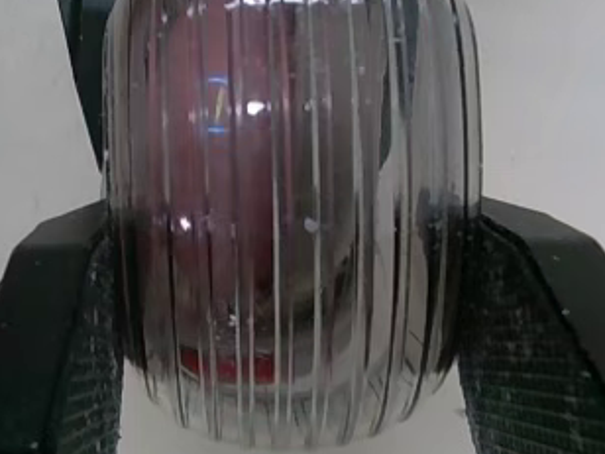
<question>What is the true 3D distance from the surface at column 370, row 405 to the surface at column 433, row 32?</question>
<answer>4.2 centimetres</answer>
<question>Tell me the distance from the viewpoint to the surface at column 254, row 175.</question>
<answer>7.8 centimetres</answer>
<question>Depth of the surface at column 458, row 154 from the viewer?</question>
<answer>8.6 centimetres</answer>
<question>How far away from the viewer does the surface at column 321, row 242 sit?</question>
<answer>8.0 centimetres</answer>
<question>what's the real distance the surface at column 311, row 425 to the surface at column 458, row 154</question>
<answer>3.4 centimetres</answer>
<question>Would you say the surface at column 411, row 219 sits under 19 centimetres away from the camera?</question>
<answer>Yes</answer>
